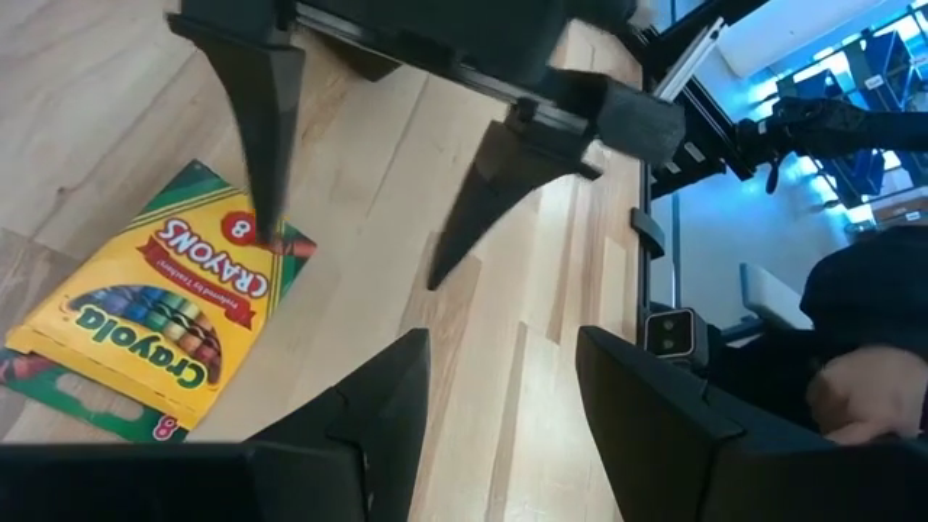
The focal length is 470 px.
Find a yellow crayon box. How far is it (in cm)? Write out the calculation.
Position in the image: (152, 319)
Edges: (101, 381), (235, 190)
Span in the image = sqrt((235 - 101)**2 + (381 - 190)**2) = 233 px
Actual span ~ 9.7 cm
Depth = focal length * actual span / span in the image = 470 * 9.7 / 233 = 19.6 cm
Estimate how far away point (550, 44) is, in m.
0.098
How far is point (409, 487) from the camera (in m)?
0.085
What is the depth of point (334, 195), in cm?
27.5
